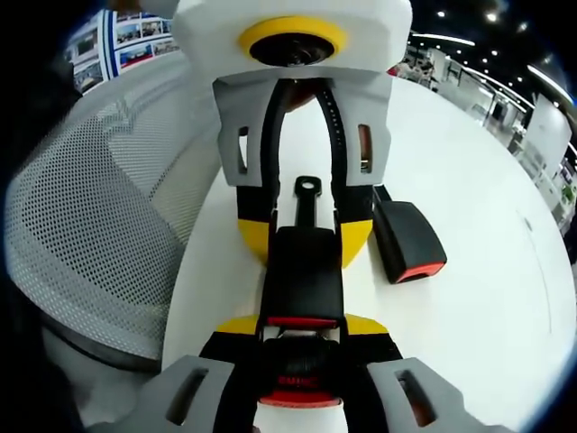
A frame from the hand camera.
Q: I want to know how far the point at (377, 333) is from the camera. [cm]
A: 7.8 centimeters
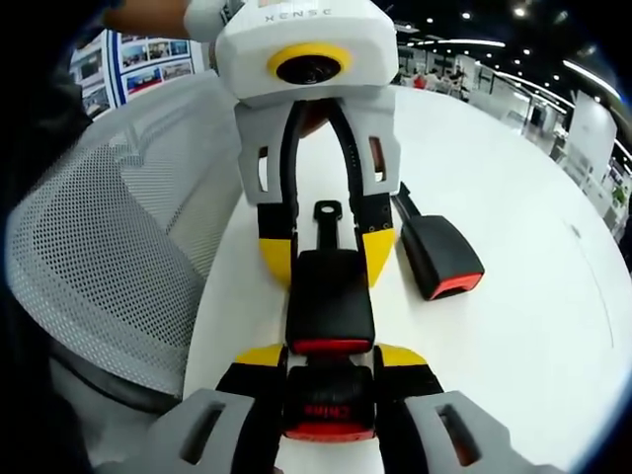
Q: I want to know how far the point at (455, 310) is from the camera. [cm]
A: 13.8 centimeters
